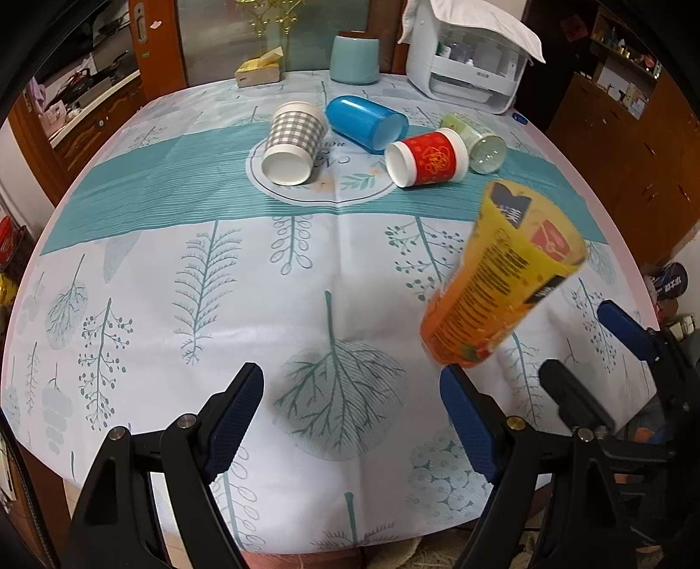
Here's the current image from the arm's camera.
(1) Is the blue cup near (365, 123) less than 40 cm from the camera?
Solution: yes
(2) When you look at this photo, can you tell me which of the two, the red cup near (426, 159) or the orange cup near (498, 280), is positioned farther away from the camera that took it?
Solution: the red cup
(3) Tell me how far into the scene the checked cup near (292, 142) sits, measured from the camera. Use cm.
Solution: 23.2 cm
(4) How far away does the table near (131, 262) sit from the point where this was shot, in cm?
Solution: 21.3 cm
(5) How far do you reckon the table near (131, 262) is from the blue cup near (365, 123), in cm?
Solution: 31.0 cm
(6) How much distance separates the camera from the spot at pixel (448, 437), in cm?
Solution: 16.8 cm
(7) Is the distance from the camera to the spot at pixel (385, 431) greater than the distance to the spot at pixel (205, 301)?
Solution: no
